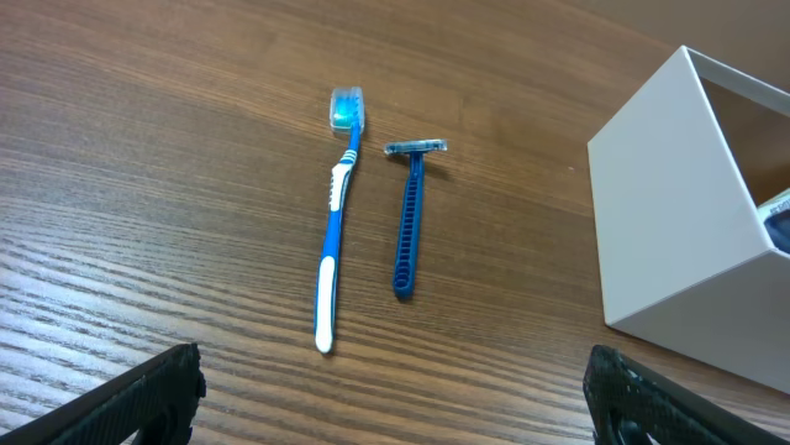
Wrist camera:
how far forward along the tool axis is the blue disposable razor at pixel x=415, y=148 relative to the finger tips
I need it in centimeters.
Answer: 20
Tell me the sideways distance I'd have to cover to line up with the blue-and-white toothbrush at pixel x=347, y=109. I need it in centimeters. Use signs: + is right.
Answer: -3
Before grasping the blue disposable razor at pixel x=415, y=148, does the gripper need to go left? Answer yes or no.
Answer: no
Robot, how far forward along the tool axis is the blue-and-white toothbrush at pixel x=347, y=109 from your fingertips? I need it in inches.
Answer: 9
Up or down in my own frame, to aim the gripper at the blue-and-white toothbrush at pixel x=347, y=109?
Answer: up
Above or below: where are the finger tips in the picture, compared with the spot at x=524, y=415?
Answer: above
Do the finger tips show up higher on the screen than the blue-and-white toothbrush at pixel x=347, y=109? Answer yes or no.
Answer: no
